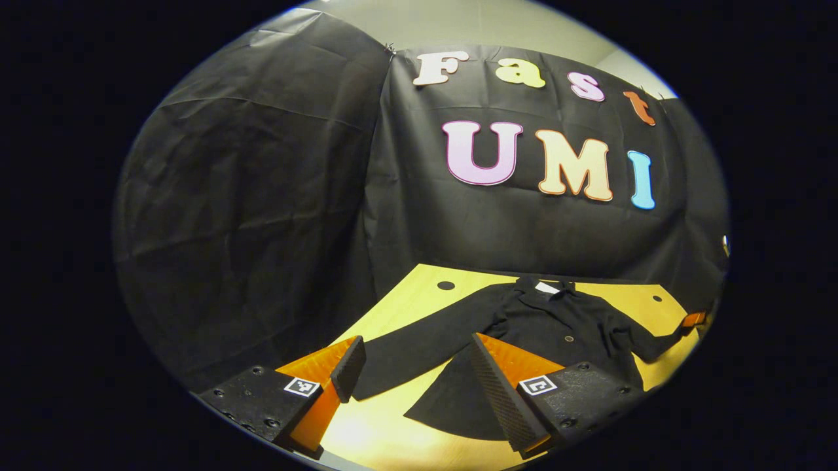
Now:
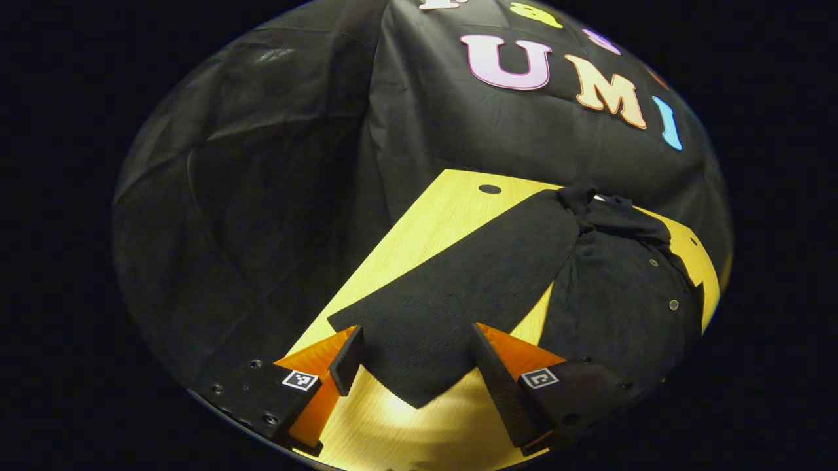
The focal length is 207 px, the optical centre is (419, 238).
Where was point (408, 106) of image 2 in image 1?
[395, 201]
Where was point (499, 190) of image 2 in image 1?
[453, 286]
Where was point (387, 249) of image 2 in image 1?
[357, 329]
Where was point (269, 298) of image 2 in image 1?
[270, 345]
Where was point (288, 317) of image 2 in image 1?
[281, 361]
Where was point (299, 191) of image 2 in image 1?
[302, 272]
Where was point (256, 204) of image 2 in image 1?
[270, 278]
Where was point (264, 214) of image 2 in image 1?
[275, 286]
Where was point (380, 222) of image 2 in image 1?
[365, 297]
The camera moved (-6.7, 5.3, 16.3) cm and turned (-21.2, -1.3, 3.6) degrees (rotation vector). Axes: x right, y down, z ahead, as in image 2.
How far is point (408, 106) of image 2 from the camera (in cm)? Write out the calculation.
Same point in image 1: (395, 201)
Lens distortion: too large to triangulate
Depth by eye ≈ 61.7 cm
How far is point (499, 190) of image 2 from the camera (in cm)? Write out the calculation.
Same point in image 1: (453, 286)
Lens distortion: too large to triangulate
Depth by eye ≈ 40.9 cm
